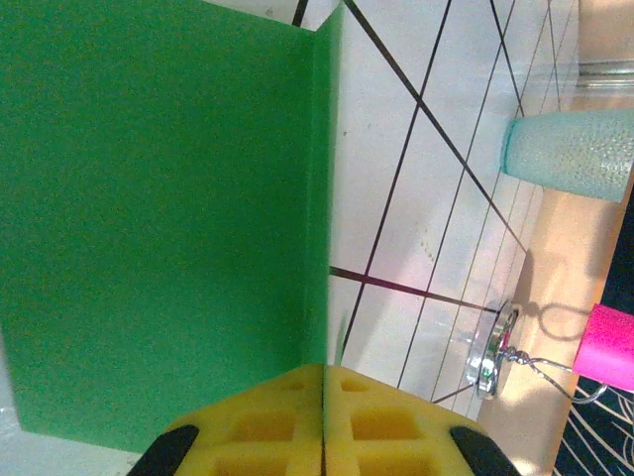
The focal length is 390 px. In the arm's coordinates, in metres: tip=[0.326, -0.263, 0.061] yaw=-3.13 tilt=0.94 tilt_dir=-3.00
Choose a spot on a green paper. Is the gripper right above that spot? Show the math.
Green paper: at (165, 126)
Going straight down, the gripper lands at: (193, 317)
Error right in the picture ~ 0.000 m
Error up in the picture ~ 0.057 m
Picture right, in the arm's axes = (cos(yaw), sin(yaw)) = (cos(-3.13), sin(-3.13)) = (-1.000, -0.012)
Picture up, in the arm's axes = (-sin(yaw), cos(yaw)) = (0.012, -1.000)
Move = error right * picture right + error up * picture up = 0.000 * (-1.000, -0.012) + 0.057 * (0.012, -1.000) = (0.001, -0.057) m
Target = tip + move = (0.326, -0.263) + (0.001, -0.057) = (0.327, -0.320) m
Length of the move = sqrt(0.001**2 + (-0.057)**2) = 0.057 m
Lined up (within 0.02 m)? 0.057 >= 0.02, so no
